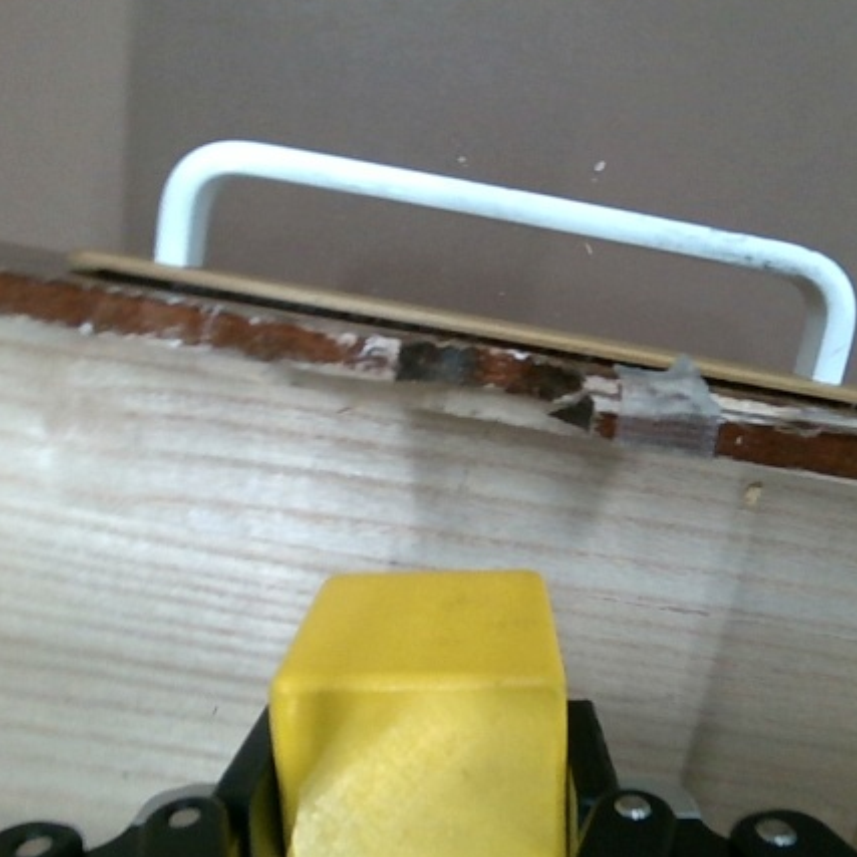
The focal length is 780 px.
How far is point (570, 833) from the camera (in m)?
0.131
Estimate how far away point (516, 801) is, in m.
0.129
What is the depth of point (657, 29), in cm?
29.5
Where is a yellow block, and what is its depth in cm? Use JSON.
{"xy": [420, 681], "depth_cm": 12.7}
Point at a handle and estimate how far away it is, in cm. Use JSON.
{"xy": [201, 171], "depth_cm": 17.4}
